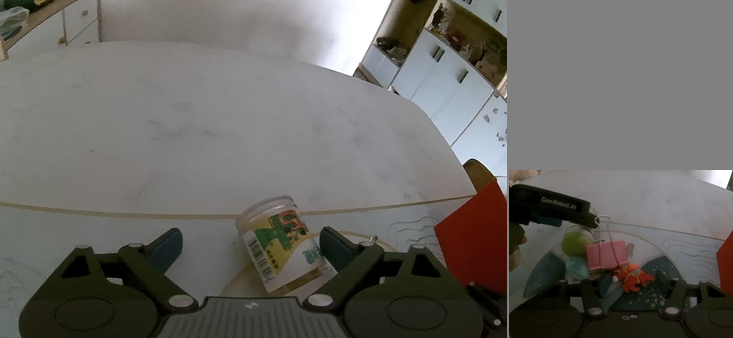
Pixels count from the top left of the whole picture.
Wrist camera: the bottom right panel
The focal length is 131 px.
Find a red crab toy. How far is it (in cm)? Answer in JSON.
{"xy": [633, 277], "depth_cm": 15.0}
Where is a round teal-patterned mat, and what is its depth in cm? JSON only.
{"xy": [654, 295], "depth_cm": 14.9}
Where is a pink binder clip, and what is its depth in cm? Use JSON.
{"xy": [607, 255], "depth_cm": 15.4}
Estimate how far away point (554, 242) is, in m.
0.199
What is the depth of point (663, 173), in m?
0.386
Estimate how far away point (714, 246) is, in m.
0.199
